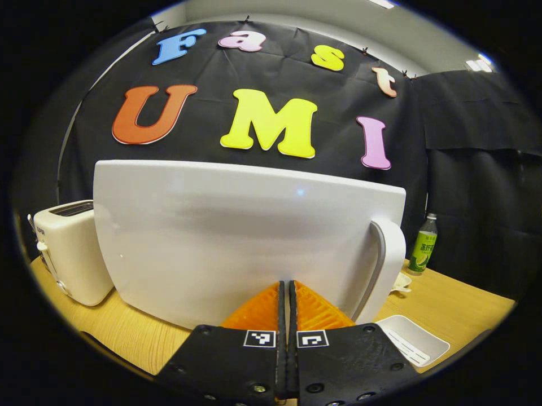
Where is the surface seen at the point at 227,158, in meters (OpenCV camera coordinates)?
(-0.149, -0.168, 0.580)

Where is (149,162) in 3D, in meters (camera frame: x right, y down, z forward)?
(-0.103, -0.038, 0.124)

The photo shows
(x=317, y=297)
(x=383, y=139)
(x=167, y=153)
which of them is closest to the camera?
(x=317, y=297)

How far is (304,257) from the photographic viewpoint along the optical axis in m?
0.146

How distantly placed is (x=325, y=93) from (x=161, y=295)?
2.944 ft

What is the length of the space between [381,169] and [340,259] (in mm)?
716

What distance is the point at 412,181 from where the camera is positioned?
71.2 centimetres

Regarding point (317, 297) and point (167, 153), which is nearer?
point (317, 297)

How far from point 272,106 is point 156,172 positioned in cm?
61.9

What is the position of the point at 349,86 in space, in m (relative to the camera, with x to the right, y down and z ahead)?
(0.364, -0.663, 0.655)

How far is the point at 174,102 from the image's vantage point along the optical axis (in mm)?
502

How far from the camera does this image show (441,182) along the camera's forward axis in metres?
0.634

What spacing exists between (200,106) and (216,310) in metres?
0.678

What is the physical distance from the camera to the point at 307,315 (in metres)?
0.090

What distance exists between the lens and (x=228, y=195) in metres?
0.134

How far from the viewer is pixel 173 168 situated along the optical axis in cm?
12.6

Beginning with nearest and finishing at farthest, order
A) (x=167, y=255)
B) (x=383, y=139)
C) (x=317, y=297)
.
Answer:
(x=317, y=297) < (x=167, y=255) < (x=383, y=139)

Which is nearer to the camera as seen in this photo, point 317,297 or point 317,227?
point 317,297

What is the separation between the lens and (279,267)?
146 millimetres

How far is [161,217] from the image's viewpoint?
131 millimetres

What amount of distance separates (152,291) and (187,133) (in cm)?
56.9

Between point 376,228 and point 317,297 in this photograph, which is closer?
point 317,297

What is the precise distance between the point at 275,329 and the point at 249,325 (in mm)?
15
